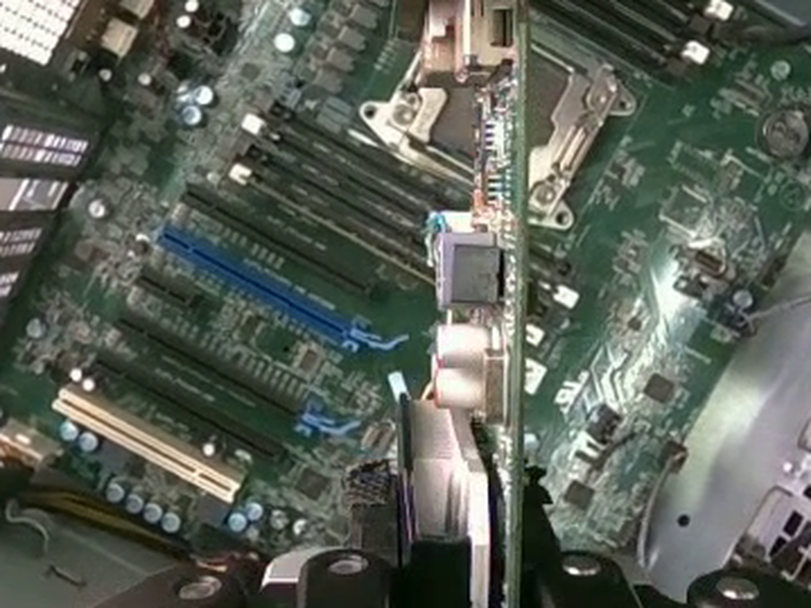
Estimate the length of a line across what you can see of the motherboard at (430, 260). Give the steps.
Physical span ≈ 30.5 cm
Opposite edges: (67, 58), (699, 410)
Span in pixels = √((699 - 67)² + (410 - 58)²) = 723 px
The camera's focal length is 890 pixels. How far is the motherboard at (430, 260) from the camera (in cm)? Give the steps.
Depth = focal length × physical span / span in pixels = 890 × 30.5 / 723 = 37.5 cm
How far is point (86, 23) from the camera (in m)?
0.352
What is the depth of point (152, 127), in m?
0.381
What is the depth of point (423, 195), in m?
0.381
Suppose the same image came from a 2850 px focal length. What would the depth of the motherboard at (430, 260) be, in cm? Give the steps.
Depth = focal length × physical span / span in pixels = 2850 × 30.5 / 723 = 120.2 cm
